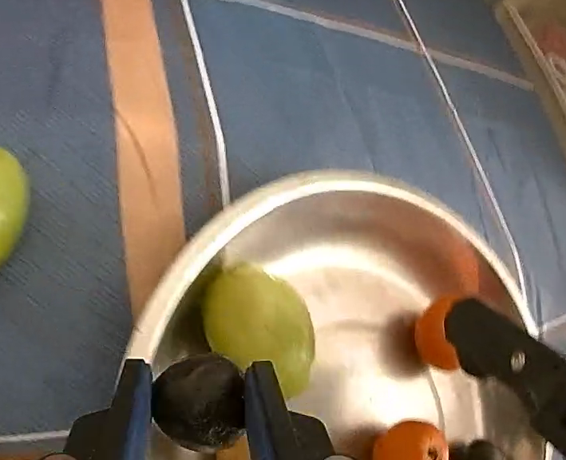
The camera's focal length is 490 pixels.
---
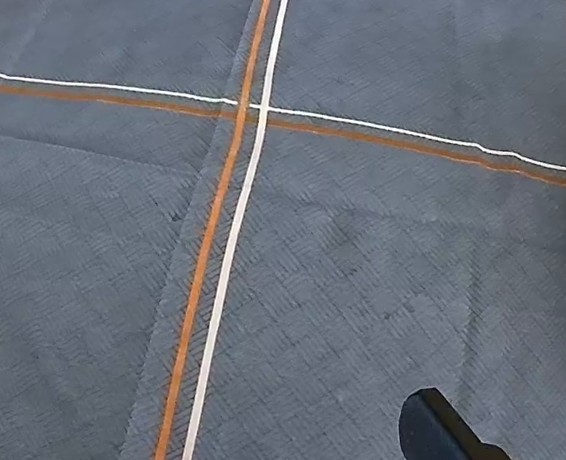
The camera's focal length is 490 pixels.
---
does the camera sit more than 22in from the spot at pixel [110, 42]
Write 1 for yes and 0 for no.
0
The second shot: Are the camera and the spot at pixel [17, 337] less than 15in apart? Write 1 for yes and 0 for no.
1
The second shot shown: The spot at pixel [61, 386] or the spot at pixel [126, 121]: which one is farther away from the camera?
spot at pixel [126, 121]
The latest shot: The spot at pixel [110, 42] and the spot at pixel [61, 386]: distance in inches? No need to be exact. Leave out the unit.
7
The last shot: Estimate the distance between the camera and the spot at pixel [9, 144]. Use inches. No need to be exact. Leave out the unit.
8
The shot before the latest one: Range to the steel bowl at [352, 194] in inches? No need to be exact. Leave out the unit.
8
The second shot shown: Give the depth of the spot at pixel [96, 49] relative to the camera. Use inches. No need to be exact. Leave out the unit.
9
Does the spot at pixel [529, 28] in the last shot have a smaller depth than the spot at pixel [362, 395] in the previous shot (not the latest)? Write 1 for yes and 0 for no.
0
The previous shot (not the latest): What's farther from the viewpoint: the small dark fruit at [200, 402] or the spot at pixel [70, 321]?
spot at pixel [70, 321]
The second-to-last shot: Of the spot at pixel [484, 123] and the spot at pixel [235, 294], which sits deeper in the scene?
spot at pixel [484, 123]
